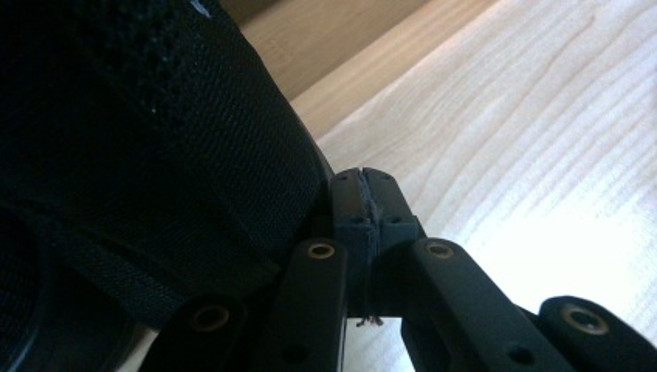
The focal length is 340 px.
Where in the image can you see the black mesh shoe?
(140, 155)

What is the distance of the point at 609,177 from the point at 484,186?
6.1cm

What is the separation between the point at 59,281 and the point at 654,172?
23.9 centimetres

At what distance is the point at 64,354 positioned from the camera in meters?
0.101

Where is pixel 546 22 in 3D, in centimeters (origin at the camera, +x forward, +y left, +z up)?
(18.7, -12.2, 9.2)

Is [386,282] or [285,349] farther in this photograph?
[386,282]

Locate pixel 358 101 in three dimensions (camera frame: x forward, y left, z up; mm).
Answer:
(173, -15, 44)

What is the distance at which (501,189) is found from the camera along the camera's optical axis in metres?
0.158

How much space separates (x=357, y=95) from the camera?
17.4 centimetres

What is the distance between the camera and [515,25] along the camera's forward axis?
0.186 metres

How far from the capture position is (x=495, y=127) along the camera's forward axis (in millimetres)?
168

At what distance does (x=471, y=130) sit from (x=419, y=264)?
0.119 metres

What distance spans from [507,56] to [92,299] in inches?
8.32

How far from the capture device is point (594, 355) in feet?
0.162

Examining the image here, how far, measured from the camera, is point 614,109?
170 millimetres

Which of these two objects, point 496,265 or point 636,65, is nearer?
point 496,265

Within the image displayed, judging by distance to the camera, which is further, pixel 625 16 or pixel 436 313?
pixel 625 16

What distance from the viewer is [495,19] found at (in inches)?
7.40
